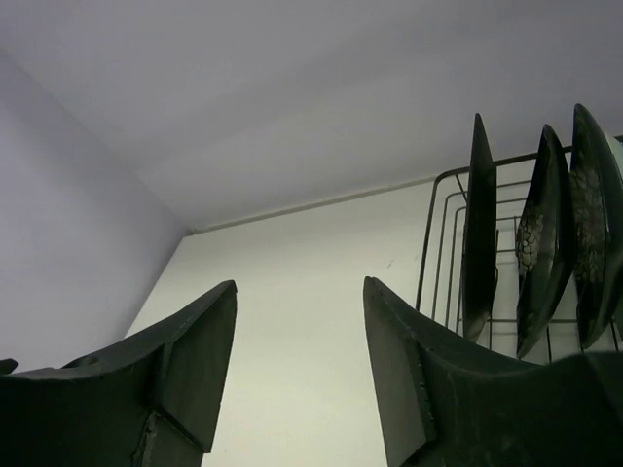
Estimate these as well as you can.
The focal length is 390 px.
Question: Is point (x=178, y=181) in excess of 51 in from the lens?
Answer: Nope

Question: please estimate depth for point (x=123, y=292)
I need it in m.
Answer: Approx. 0.921 m

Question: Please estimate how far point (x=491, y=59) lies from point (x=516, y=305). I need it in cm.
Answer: Approx. 35.9 cm

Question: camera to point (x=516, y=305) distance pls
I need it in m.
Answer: Approx. 0.476 m

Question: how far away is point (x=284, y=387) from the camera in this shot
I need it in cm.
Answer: Approx. 55.9 cm

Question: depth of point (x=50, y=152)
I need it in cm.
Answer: Approx. 82.0 cm

